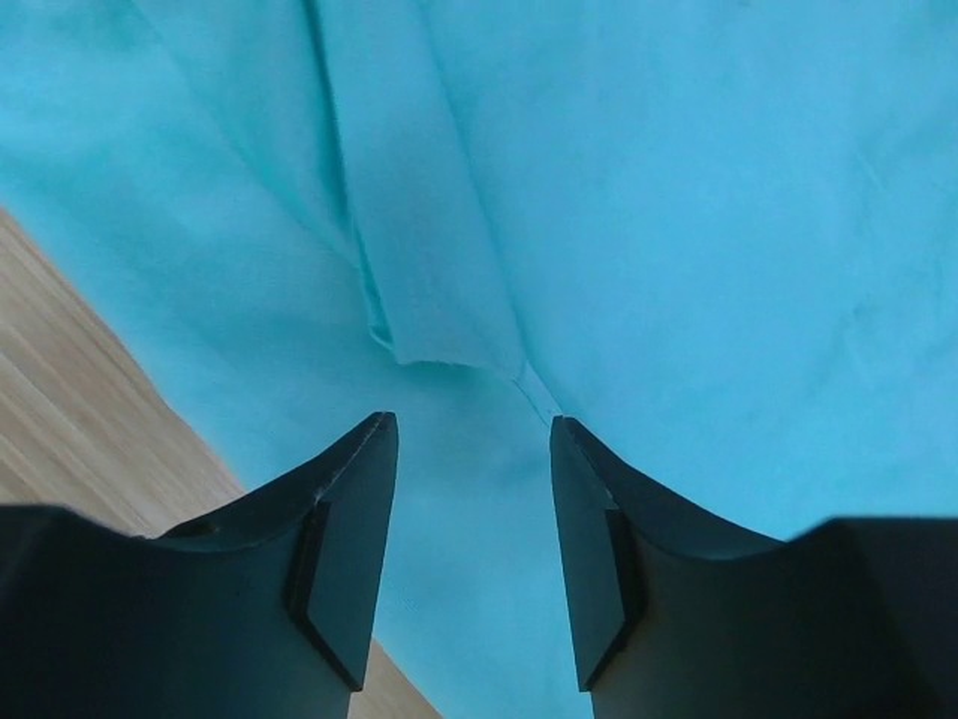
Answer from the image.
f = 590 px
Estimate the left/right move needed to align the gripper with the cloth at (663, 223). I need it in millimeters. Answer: 71 millimeters to the right, roughly.
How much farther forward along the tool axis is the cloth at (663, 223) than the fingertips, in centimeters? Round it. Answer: 10 centimeters forward.
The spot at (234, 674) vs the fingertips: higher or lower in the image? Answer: In the image, the spot at (234, 674) appears lower than the fingertips.
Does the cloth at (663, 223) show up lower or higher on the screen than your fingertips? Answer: In the picture, the cloth at (663, 223) appears higher than the fingertips.
